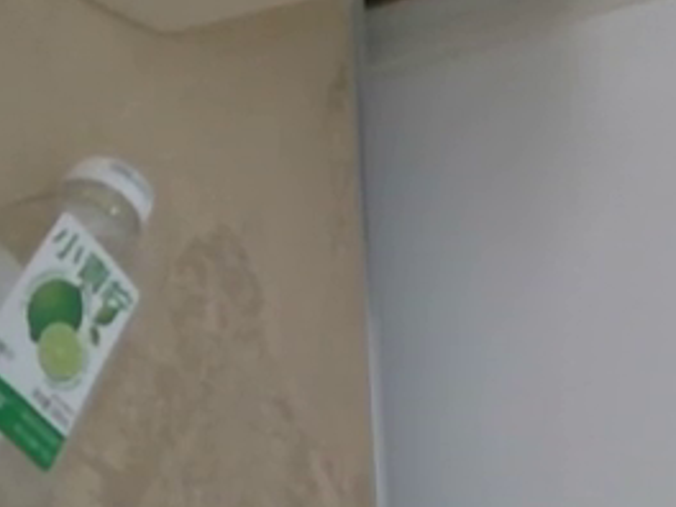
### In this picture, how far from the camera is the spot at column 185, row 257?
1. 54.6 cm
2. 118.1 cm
1.

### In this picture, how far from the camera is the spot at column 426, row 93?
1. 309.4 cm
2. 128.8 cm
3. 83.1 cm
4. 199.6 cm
3.

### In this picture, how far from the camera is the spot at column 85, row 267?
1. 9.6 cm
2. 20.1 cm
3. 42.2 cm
3.

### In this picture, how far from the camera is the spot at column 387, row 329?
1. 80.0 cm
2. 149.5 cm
1.

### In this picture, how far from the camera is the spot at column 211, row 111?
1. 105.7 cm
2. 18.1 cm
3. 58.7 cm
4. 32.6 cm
3.

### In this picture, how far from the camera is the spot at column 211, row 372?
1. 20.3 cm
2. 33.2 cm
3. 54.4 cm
3.

